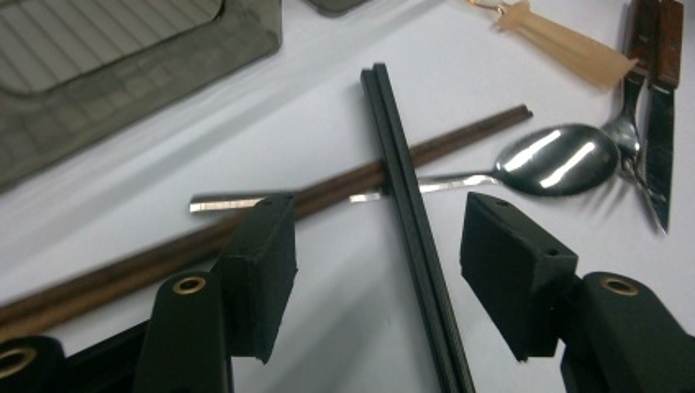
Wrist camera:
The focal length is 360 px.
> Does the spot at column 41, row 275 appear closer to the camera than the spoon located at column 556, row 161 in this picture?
Yes
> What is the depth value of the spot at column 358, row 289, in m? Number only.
0.134
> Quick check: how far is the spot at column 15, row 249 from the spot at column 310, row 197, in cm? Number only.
10.7
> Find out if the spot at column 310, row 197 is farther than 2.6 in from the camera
Yes
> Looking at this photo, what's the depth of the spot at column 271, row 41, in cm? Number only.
18.4
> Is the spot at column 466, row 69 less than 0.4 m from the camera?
Yes
